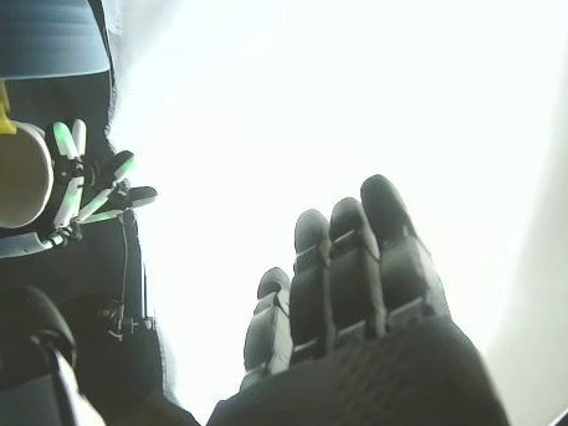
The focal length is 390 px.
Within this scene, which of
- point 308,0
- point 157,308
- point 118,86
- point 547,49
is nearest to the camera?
point 547,49

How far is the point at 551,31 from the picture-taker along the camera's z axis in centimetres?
19.0

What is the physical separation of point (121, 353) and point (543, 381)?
62.9cm

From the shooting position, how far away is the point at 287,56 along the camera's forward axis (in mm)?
317

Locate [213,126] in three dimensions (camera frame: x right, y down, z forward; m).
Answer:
(-0.070, -0.085, 0.391)

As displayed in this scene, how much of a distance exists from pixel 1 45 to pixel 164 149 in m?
0.25

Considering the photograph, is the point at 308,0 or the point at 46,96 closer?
the point at 308,0

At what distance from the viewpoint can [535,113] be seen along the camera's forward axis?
20.6 cm

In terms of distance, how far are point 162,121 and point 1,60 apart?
9.41 inches

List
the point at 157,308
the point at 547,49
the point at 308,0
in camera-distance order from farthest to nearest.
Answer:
1. the point at 157,308
2. the point at 308,0
3. the point at 547,49

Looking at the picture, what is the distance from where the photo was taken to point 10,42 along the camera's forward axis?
0.19 meters

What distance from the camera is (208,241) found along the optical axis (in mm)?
472

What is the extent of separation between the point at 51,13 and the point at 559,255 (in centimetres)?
31.2

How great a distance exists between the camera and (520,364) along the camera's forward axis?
0.26 meters

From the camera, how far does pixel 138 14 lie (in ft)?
1.34

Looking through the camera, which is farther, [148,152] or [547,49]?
[148,152]

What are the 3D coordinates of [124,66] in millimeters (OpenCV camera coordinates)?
(-178, -163, 441)

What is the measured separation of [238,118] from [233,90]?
0.082 ft

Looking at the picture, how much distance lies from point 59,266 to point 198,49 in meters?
0.47

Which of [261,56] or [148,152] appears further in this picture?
[148,152]

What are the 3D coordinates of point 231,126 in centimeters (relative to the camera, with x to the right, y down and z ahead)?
(-5.0, -8.1, 37.6)

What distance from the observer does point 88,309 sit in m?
0.61

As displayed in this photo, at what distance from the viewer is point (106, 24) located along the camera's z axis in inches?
17.23
